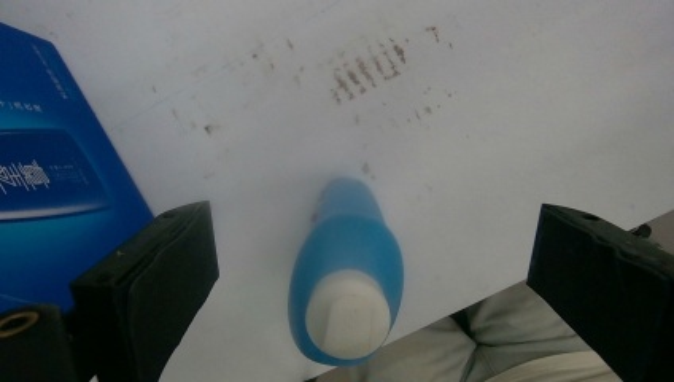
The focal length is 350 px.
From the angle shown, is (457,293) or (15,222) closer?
(15,222)

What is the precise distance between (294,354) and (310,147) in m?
0.200

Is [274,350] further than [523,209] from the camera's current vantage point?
Yes

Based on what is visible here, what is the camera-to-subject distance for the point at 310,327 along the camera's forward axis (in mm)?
133

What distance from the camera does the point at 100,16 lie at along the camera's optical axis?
11.50 inches

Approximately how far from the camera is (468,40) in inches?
11.50

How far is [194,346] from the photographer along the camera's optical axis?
334 millimetres

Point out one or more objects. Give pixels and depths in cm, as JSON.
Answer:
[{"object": "white cap", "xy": [347, 274], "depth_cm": 13.5}]

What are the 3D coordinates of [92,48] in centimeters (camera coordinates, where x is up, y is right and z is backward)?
(12.3, -21.1, -29.5)

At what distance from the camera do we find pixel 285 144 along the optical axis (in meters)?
0.305

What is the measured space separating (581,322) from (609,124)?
30.3 cm

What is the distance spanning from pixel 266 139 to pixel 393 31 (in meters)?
0.143

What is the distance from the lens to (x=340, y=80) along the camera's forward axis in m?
0.298

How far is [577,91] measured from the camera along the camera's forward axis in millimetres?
298

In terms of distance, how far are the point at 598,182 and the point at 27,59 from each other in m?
0.480

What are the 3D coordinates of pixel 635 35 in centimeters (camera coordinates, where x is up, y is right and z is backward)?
(13.2, 25.3, -29.1)

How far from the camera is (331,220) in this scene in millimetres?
163
